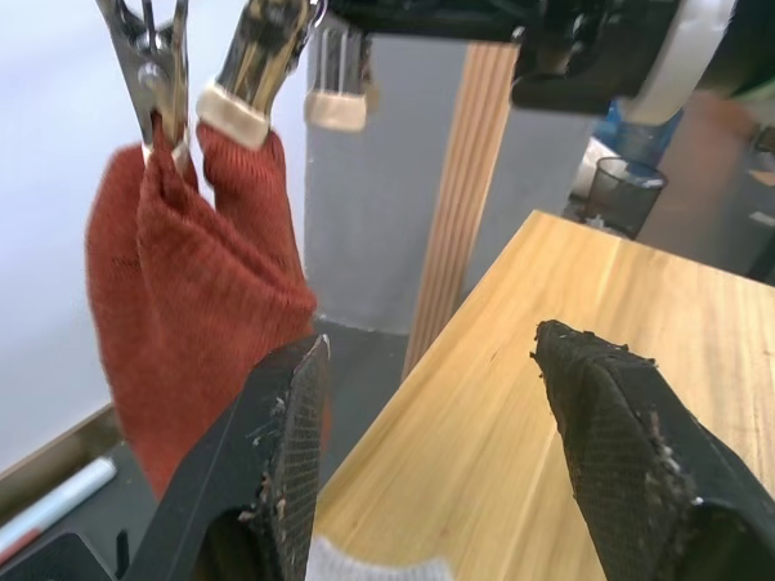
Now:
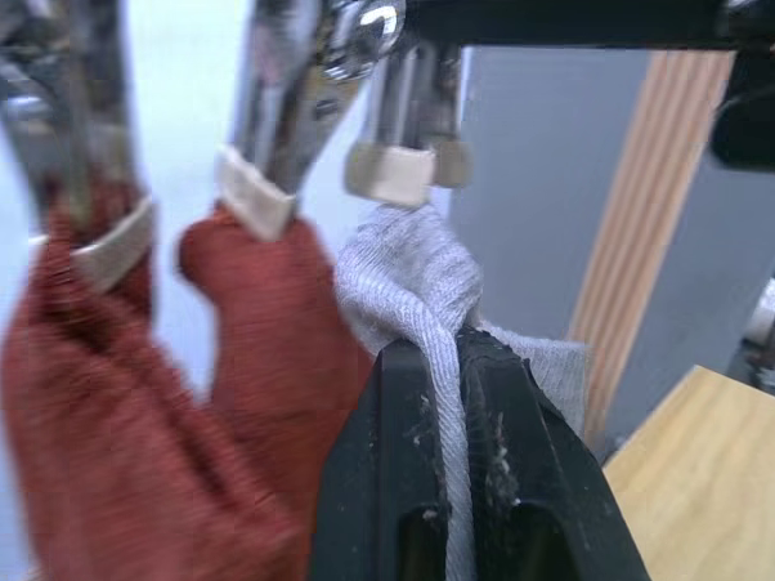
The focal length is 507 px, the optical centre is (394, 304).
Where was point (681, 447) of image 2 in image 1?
[525, 268]
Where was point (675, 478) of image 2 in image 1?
[522, 289]
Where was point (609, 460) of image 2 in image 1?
[476, 284]
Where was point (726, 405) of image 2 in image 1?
[555, 235]
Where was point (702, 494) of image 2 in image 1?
[540, 296]
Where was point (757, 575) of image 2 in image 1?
hidden
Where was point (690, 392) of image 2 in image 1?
[530, 230]
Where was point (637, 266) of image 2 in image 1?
[487, 130]
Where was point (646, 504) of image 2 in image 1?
[504, 307]
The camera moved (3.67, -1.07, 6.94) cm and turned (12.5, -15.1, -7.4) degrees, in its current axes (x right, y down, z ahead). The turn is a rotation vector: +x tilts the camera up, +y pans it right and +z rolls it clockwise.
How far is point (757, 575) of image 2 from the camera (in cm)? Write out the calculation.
In image 1: hidden, so can't triangulate
Estimated depth ≈ 24.8 cm
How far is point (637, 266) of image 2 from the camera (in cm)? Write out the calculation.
In image 1: (487, 130)
Lens distortion: small
With the camera's turn undone = (487, 130) rotated by (-12.5, 15.1, 7.4) degrees = (644, 260)
Parallax in x = 644 − 637 = 7 px, too small to triangulate
Estimated depth ≈ 33.5 cm
